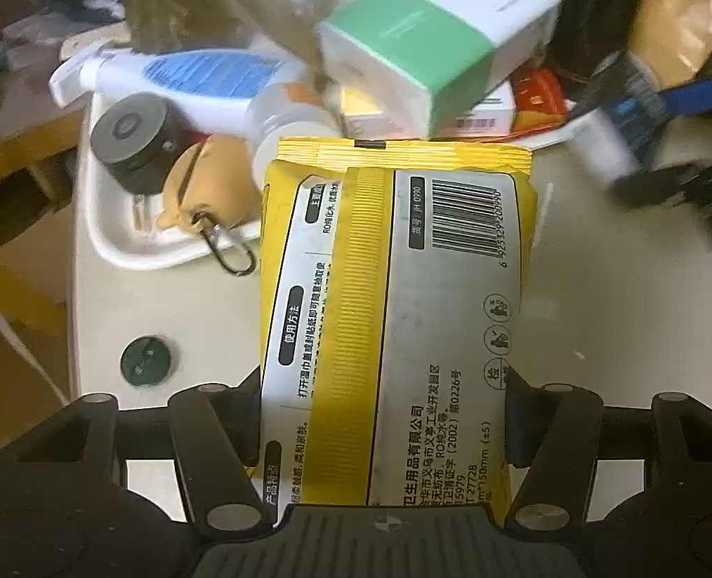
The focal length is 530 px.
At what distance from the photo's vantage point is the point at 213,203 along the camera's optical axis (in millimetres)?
271

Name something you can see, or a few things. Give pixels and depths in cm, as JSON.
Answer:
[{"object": "yellow pack", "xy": [391, 309], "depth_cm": 12.1}]

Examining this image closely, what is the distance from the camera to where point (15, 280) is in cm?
58.0

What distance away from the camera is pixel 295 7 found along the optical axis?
33.0cm

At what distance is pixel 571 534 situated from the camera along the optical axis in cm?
5.8

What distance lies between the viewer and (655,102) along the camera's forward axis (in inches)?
9.04

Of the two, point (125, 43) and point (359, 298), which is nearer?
point (359, 298)

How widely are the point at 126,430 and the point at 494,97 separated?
0.970 ft

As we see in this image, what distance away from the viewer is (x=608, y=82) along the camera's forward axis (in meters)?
0.229

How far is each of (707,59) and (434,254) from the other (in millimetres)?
348

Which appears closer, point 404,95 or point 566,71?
point 404,95

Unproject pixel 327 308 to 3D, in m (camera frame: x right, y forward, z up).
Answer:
(-0.007, 0.123, -0.005)

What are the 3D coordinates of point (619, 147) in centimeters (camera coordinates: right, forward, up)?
(12.8, 22.3, 6.7)

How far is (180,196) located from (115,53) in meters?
0.195

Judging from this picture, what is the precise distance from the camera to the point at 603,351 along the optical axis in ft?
0.840

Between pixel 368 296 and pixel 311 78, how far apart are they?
0.802 ft

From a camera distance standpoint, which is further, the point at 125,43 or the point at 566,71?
the point at 125,43

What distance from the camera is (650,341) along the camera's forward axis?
0.255m
